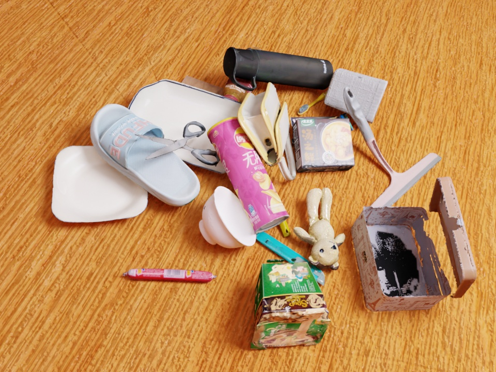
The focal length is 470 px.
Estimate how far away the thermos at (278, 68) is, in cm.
101.7
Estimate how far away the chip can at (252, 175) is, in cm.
87.0
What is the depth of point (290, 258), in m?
0.85
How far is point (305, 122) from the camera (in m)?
1.00
